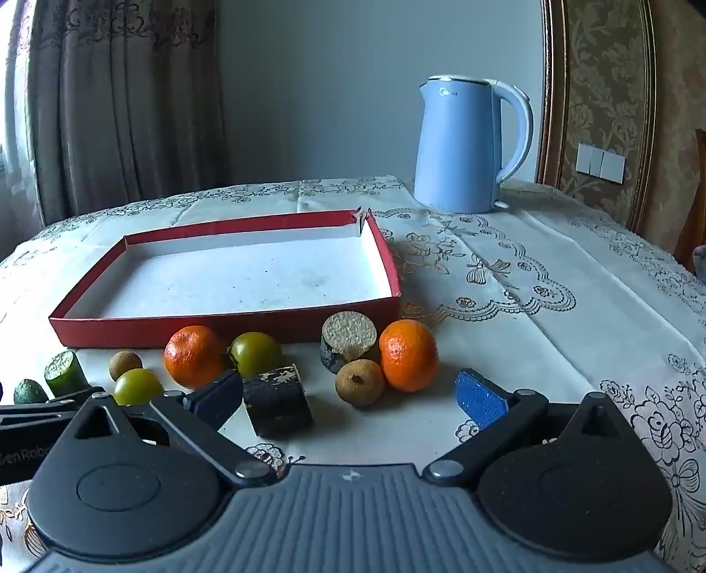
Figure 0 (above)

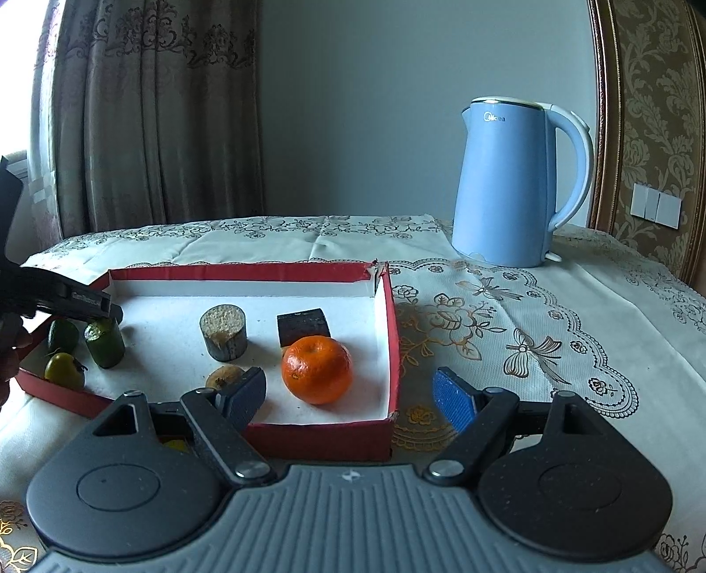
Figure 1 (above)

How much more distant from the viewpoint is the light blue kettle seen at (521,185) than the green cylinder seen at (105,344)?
Around 7 inches
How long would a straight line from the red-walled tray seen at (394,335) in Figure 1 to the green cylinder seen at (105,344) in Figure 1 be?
Around 9 inches
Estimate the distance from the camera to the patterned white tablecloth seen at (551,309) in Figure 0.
Around 11 inches
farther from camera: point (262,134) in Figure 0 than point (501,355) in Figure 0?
Yes
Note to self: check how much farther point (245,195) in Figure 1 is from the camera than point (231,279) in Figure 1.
Around 39 inches
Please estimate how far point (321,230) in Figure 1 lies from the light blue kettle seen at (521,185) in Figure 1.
Around 13 inches
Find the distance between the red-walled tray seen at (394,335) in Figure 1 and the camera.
Around 8 inches
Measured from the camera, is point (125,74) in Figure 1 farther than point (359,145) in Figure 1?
No
